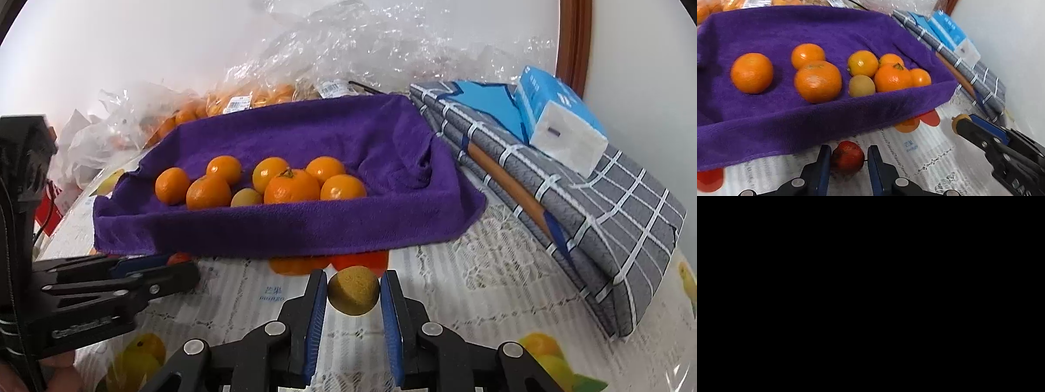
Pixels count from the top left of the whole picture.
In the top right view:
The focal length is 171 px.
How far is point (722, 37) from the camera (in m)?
0.17
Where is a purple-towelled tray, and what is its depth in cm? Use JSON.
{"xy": [785, 128], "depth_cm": 10.7}
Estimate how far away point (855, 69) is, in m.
0.18
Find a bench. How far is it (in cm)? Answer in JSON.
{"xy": [929, 163], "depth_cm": 15.5}
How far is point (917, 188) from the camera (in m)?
0.07
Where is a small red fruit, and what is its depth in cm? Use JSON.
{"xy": [848, 155], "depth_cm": 11.4}
